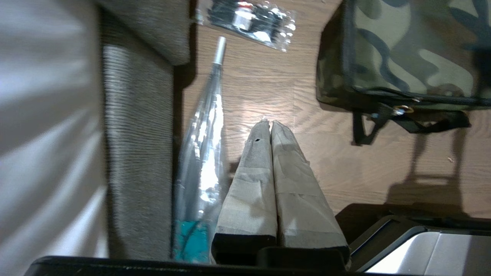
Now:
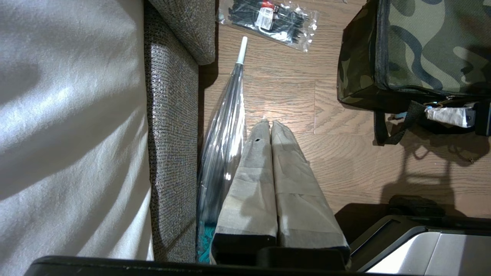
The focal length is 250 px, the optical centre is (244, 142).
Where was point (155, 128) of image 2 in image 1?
[112, 127]
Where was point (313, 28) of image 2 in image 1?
[292, 28]
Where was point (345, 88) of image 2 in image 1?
[322, 88]
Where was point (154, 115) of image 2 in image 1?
[110, 115]
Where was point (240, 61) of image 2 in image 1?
[217, 61]
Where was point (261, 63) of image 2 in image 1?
[239, 63]
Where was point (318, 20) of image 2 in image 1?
[297, 19]
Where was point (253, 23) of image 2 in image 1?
[231, 24]
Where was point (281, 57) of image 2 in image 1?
[259, 57]
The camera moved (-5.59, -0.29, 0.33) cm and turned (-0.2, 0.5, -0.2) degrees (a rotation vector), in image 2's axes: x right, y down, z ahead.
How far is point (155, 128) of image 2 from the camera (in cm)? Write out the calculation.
Match in image 1: (112, 127)
Lens distortion: small
Corrected for the turn = (112, 127) rotated by (0.2, -0.5, 0.2) degrees = (109, 126)
Shift in x = 109 - 155 = -46 px
Pixels from centre = 109 - 244 = -135 px
Depth = (focal length * move right - pixels from centre * move ahead) / shift = (250 * (-5.59) - (-135) * 0.33) / (-46) = (-1397.5 - (-44.55)) / (-46) = -1352.95 / (-46) = 29.4 cm
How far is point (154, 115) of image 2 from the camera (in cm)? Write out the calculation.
Match in image 1: (110, 115)
Lens distortion: small
Corrected for the turn = (110, 115) rotated by (0.2, -0.5, 0.2) degrees = (107, 114)
Shift in x = 107 - 154 = -47 px
Pixels from centre = 107 - 244 = -137 px
Depth = (focal length * move right - pixels from centre * move ahead) / shift = (250 * (-5.59) - (-137) * 0.33) / (-47) = (-1397.5 - (-45.21)) / (-47) = -1352.29 / (-47) = 28.8 cm
